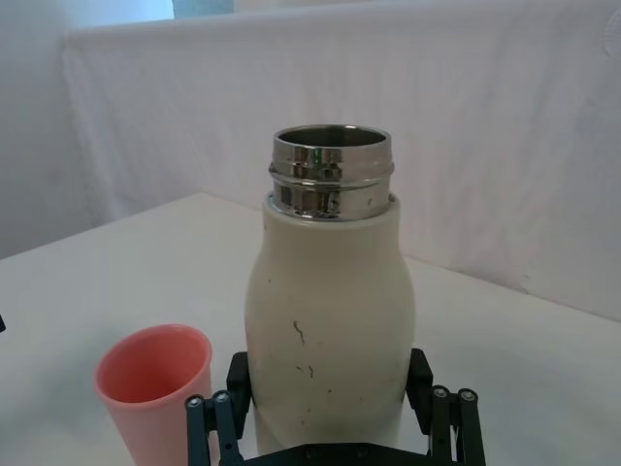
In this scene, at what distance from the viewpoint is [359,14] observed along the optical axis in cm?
43.1

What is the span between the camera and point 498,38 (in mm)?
358

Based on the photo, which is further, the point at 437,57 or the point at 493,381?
the point at 437,57

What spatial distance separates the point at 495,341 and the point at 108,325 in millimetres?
389

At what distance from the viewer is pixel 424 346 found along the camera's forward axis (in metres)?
0.362

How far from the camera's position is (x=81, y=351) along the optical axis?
360 mm

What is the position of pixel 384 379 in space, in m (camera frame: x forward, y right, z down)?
(0.137, 0.026, 0.050)

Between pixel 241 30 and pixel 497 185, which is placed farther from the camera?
pixel 241 30

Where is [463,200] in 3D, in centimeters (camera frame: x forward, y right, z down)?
(44.0, 17.3, -4.5)

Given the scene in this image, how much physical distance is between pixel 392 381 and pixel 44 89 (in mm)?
980

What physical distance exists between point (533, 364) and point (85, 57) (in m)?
0.949

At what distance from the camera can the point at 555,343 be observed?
1.184ft

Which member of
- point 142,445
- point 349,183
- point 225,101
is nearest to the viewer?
point 349,183

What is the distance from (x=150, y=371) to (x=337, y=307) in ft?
0.643

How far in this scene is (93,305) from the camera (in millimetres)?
429

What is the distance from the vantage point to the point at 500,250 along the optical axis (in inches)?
17.16

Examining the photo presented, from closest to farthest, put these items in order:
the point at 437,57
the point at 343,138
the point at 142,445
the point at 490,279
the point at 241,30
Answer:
the point at 343,138 → the point at 142,445 → the point at 437,57 → the point at 490,279 → the point at 241,30

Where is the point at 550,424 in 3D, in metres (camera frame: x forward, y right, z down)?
(0.281, 0.176, 0.138)

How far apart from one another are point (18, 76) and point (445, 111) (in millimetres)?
850

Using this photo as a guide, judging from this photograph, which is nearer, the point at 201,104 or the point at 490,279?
the point at 490,279

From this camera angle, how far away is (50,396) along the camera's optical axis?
1.021ft

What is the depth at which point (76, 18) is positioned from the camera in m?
0.824

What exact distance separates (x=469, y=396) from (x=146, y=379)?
21.0cm
